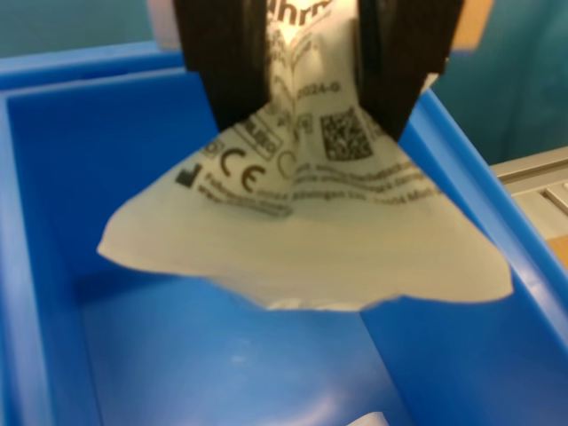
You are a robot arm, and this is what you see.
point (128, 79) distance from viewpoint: 18.8 centimeters
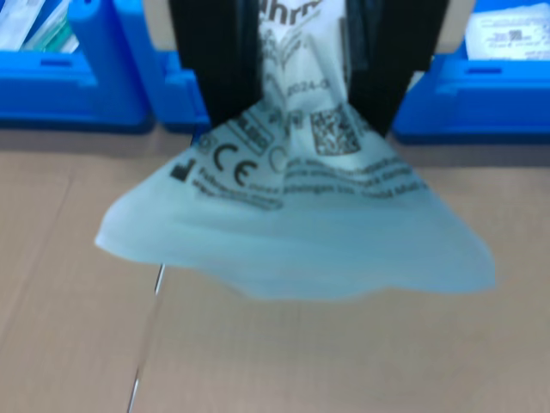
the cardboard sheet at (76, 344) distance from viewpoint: 27.3 centimeters
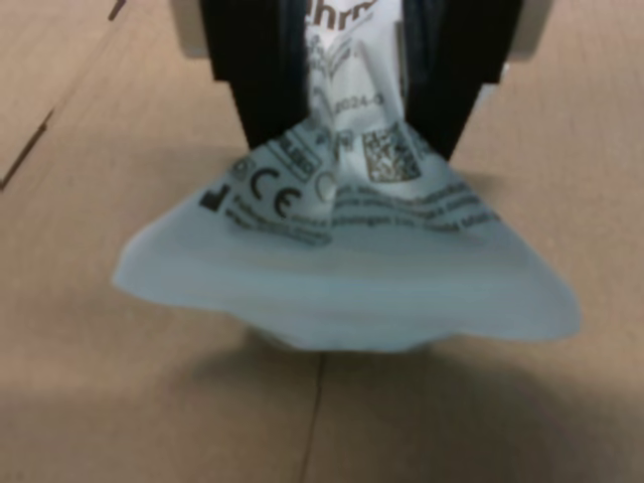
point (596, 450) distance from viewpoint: 9.8 centimeters
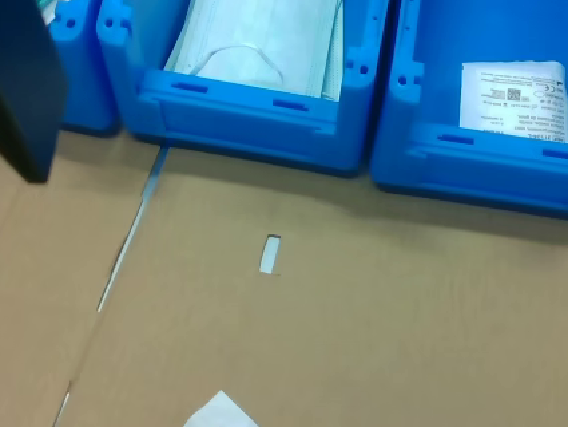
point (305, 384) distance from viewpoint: 43.7 centimeters
